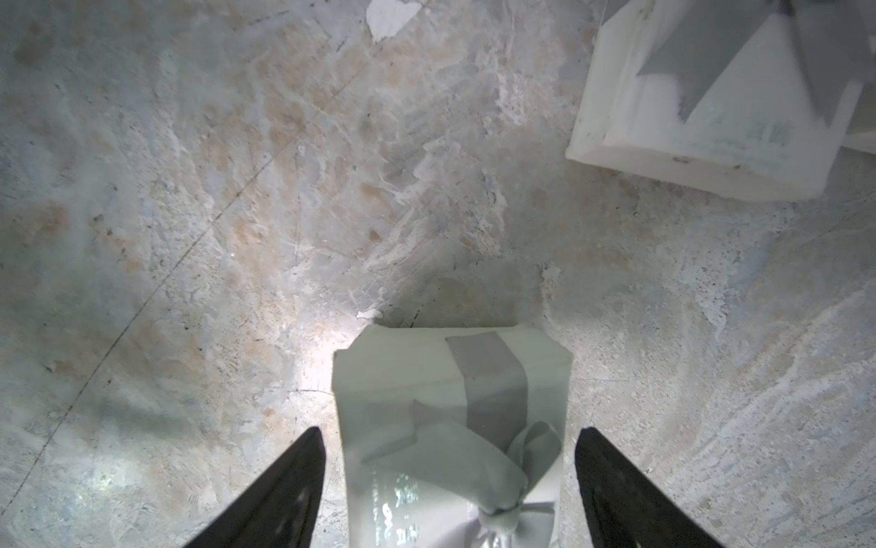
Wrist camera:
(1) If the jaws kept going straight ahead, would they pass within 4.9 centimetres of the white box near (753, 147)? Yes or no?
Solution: No.
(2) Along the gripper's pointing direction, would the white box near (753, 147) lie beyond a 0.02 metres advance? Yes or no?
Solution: Yes.
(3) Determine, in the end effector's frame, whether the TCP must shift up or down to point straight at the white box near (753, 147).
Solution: Up.
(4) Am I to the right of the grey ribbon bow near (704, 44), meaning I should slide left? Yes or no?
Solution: No.
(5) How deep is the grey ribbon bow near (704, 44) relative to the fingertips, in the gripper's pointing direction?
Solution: Roughly 4.6 centimetres.
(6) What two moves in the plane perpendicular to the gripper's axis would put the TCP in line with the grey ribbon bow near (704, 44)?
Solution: Right: 7.4 centimetres, up: 10.3 centimetres.
